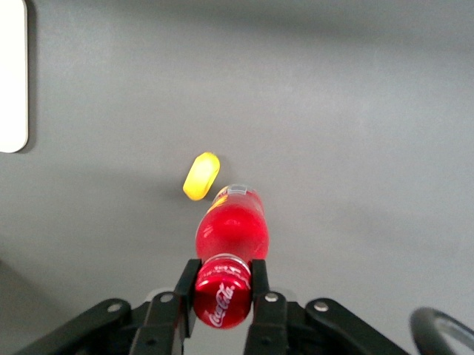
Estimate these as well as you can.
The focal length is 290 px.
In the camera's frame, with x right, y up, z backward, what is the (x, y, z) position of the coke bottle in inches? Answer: (-0.2, -1.3, -6.3)
